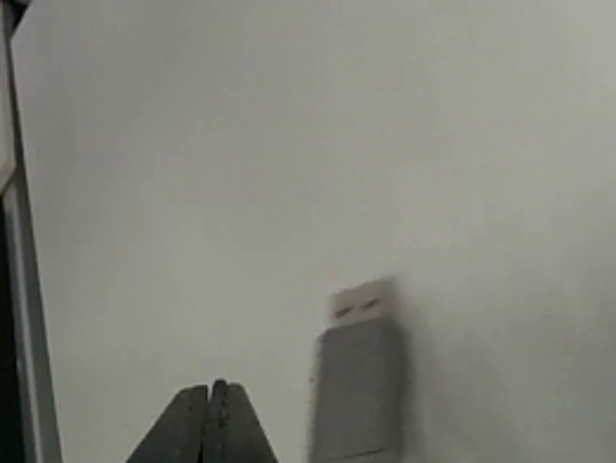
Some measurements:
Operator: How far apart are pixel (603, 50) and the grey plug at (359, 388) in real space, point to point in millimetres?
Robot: 76 mm
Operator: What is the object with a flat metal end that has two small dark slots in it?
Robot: It looks like a USB stick or USB plug.
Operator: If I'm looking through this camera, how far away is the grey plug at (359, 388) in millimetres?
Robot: 182 mm
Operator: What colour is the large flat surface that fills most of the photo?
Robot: It is a pale grey or off-white.
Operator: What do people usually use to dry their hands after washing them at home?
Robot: A towel
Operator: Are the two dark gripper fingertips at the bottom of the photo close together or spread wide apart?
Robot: They are close together, almost touching.
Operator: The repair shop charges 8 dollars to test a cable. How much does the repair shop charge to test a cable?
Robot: 8 dollars
